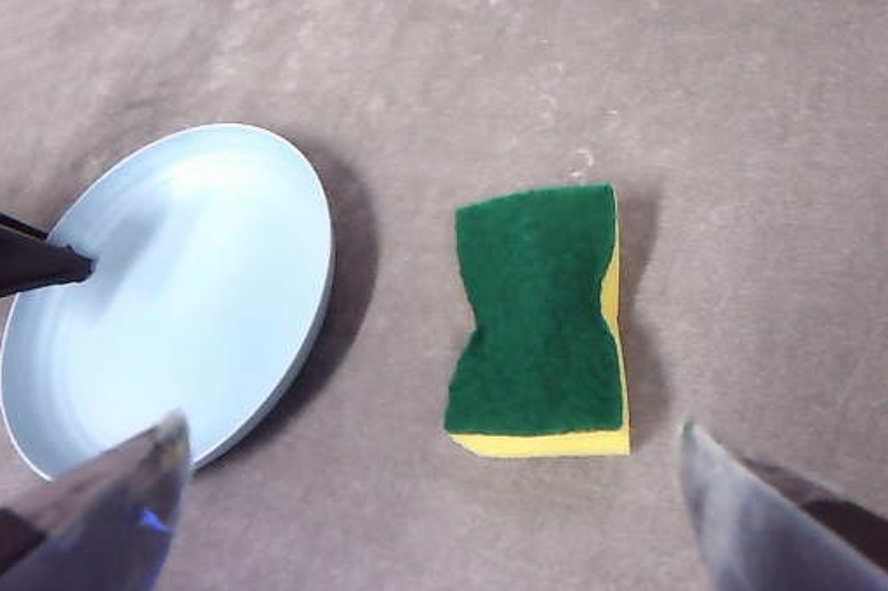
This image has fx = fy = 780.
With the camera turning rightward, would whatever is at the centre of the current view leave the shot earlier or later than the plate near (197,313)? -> later
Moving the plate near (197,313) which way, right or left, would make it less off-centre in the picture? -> right
